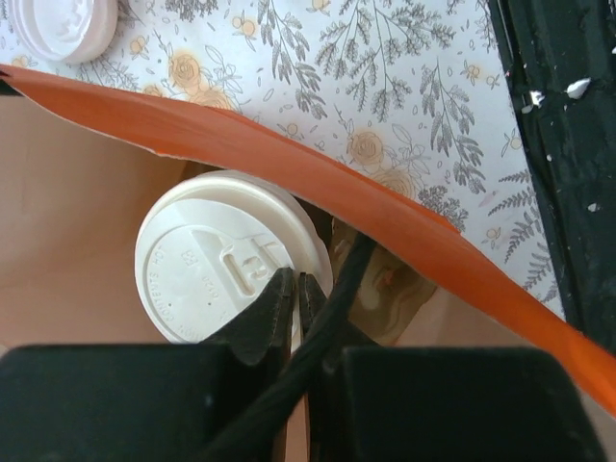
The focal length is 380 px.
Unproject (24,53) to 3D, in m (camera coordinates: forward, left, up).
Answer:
(0.355, 0.262, 0.172)

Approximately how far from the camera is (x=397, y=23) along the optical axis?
0.941 feet

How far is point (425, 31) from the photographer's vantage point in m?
0.284

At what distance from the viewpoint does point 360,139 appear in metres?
0.313

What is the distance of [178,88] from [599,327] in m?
0.417

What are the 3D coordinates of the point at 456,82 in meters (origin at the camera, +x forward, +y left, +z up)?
(0.288, -0.120, 0.117)

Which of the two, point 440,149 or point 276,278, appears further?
point 440,149

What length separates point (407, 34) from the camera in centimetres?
28.7

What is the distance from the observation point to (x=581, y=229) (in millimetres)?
298

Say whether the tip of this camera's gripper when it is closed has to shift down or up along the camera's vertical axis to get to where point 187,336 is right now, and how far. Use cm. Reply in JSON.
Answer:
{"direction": "down", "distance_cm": 2.8}

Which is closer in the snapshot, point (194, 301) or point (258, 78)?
point (194, 301)

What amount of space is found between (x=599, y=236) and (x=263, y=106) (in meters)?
0.293

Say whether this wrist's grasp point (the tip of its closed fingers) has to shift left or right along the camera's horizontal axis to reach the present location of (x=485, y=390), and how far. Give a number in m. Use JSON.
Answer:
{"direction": "right", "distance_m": 0.016}

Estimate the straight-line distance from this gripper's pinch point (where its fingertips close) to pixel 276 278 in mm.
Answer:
21

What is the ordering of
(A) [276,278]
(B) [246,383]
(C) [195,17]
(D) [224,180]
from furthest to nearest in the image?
(C) [195,17]
(D) [224,180]
(A) [276,278]
(B) [246,383]

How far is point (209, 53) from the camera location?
321mm

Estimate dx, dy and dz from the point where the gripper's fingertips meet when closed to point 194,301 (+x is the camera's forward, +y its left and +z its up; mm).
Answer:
(15, 45, -11)

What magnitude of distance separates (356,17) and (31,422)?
32.7 centimetres

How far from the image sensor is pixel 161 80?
13.21 inches

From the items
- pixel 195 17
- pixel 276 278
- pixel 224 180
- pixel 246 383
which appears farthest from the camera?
pixel 195 17

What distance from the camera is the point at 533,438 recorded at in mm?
28

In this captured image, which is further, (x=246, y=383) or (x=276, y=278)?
(x=276, y=278)

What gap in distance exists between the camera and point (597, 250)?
0.300 metres

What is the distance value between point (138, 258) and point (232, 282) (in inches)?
1.74

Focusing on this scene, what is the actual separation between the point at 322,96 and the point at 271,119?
0.048m

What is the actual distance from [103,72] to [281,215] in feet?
0.981

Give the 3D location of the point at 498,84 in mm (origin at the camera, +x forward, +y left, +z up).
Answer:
(283, -150, 114)
